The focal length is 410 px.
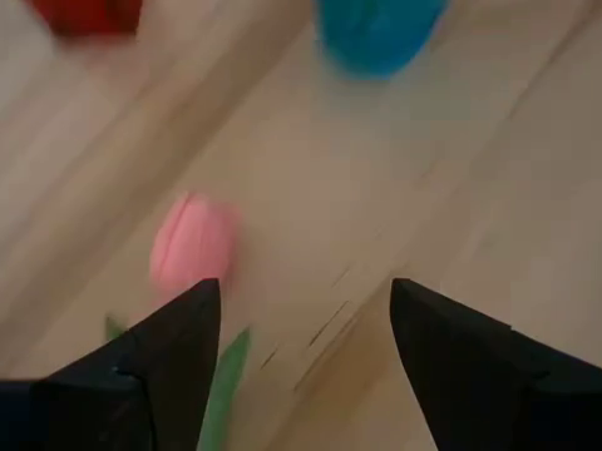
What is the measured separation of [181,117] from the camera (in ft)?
0.712

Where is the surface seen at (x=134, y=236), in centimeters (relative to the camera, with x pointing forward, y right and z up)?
(19.9, -8.4, -0.5)

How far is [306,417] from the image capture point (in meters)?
0.173

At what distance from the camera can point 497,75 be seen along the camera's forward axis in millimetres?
214

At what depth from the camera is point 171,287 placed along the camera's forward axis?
170 mm

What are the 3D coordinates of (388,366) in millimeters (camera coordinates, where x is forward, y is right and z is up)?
(178, 37, -61)

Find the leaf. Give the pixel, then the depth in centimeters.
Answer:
(226, 383), 17.8 centimeters

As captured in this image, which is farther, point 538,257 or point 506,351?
point 538,257

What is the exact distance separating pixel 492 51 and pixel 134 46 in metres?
0.198

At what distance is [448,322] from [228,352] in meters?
0.125

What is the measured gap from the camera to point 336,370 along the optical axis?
0.178 m

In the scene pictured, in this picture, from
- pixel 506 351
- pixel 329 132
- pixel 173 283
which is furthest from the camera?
pixel 329 132

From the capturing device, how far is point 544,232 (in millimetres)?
191

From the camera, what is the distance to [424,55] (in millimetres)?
220

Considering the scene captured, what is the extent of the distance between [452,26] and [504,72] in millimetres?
37

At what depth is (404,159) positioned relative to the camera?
20.4cm

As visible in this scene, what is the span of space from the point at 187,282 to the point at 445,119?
0.487ft

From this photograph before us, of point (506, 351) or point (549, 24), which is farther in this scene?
point (549, 24)
